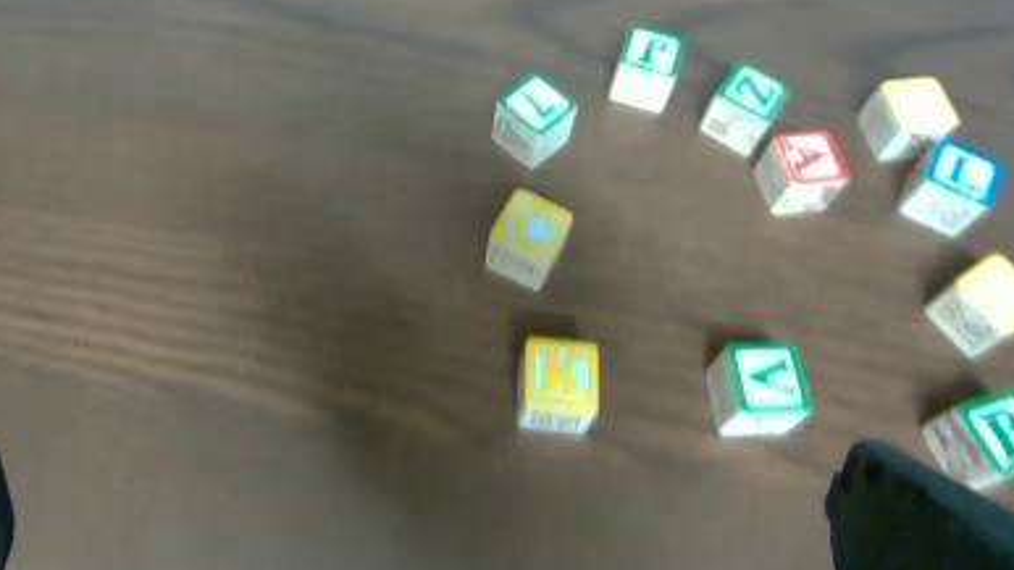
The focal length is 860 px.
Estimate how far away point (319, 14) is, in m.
0.50
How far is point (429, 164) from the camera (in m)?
0.45
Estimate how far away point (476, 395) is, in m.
0.38
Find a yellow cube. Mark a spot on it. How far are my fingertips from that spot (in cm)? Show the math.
Where the fingertips would meet: pixel (406, 492), depth ≈ 9.5 cm
Yellow cube: pixel (560, 361), depth ≈ 35.6 cm
Ahead = object depth - fingertip depth = 35.6 - 9.5 = 26.1 cm
Right of the fingertips ≈ 6.2 cm
Down from the fingertips ≈ 3.8 cm
Straight-line distance = sqrt(ahead^2 + right^2 + down^2) = sqrt(26.1^2 + 6.2^2 + 3.8^2) = 27.1 cm
